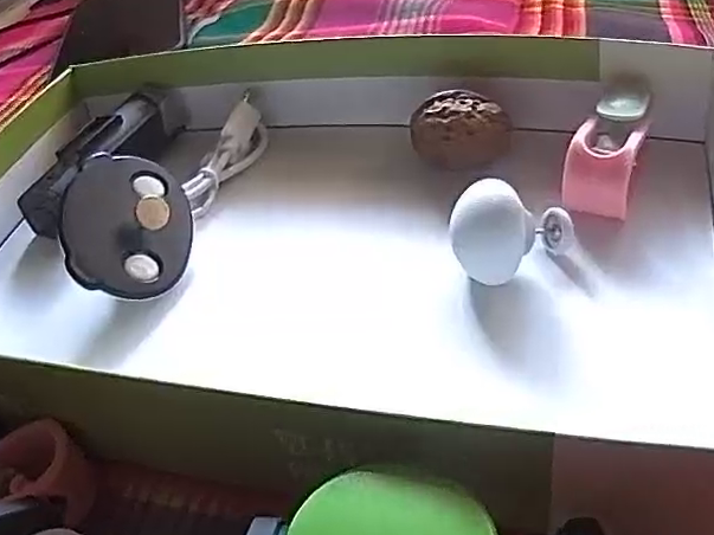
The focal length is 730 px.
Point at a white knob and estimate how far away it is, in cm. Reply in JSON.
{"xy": [491, 231], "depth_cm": 17.1}
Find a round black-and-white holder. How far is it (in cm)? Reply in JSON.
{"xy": [124, 243], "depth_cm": 19.0}
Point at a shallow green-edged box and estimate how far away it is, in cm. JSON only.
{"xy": [424, 432], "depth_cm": 11.8}
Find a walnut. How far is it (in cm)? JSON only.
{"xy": [462, 130], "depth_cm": 20.2}
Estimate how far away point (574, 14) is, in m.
0.297
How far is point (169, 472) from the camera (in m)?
0.158
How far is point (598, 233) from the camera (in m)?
0.193
